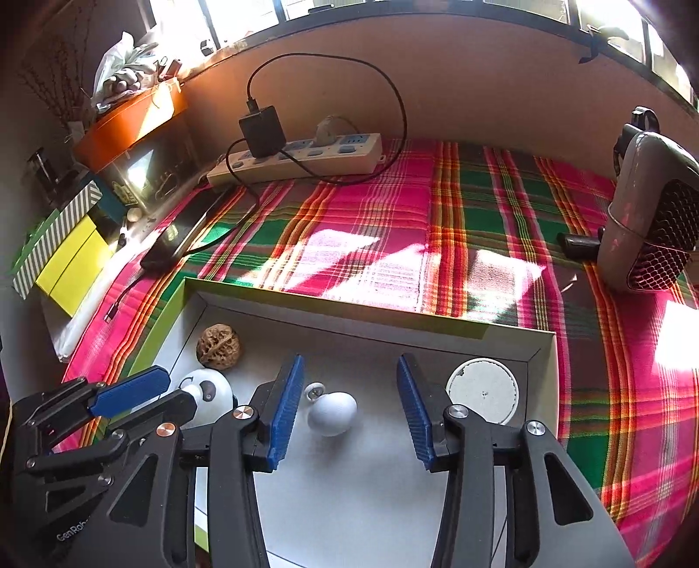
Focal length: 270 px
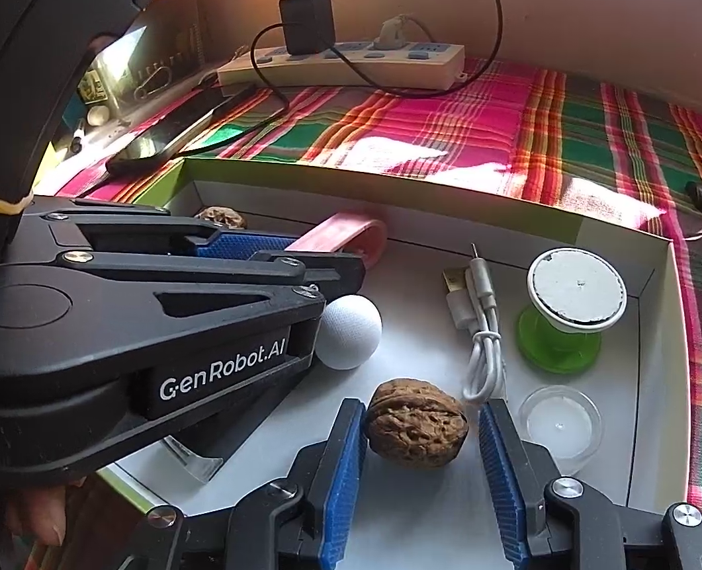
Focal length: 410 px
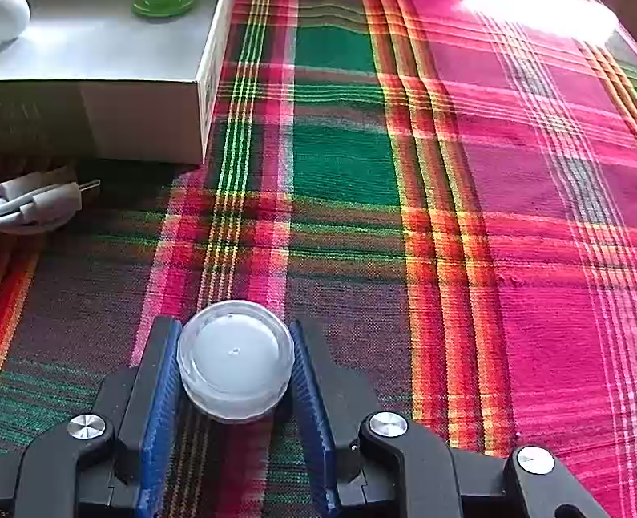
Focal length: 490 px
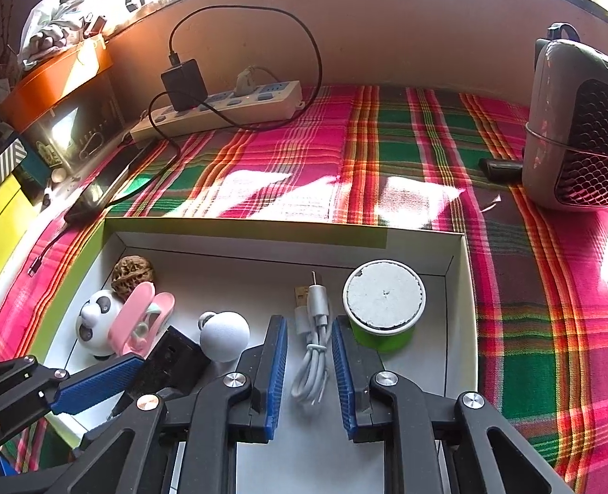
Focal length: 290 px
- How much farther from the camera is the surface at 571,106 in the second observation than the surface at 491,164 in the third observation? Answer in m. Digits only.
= 0.101
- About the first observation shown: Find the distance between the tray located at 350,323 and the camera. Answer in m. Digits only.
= 0.150
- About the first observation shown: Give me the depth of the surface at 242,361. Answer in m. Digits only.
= 0.166
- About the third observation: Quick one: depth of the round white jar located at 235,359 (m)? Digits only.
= 0.111
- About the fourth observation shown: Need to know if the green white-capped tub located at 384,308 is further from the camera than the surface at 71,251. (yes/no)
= No
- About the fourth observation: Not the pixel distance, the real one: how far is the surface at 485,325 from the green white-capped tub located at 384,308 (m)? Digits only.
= 0.068
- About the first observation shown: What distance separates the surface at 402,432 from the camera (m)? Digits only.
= 0.124
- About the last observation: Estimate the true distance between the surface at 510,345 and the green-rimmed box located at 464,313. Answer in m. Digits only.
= 0.047
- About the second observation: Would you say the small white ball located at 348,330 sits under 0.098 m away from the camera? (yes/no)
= No
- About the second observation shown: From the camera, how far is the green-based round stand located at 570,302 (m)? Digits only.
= 0.111
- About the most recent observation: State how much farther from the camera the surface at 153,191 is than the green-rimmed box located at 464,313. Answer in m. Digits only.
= 0.154
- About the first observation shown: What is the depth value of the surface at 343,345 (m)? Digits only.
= 0.160
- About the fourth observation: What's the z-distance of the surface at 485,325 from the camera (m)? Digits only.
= 0.125
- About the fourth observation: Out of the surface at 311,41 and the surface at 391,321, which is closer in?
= surface at 391,321
